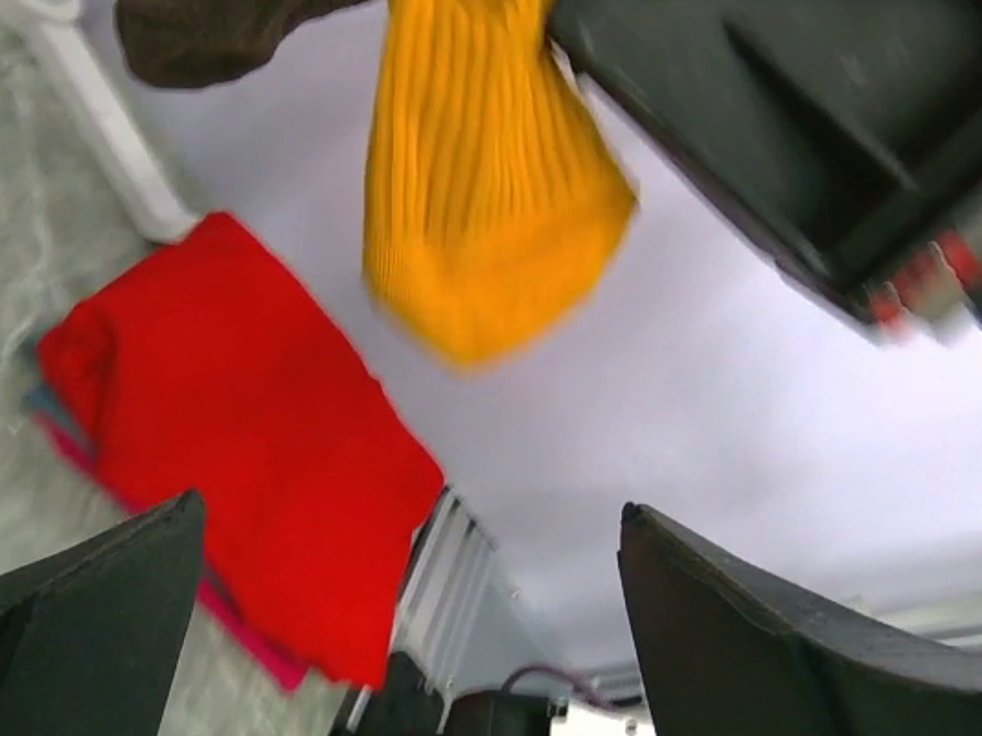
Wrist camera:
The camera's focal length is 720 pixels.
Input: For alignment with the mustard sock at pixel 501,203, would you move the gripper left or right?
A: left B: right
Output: B
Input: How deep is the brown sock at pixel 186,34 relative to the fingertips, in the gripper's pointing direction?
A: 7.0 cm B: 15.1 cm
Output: B
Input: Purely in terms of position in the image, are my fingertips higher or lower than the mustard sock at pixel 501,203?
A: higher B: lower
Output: B
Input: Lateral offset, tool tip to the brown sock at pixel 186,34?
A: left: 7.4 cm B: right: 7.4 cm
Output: A
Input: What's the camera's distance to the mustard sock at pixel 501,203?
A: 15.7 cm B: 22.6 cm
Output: A
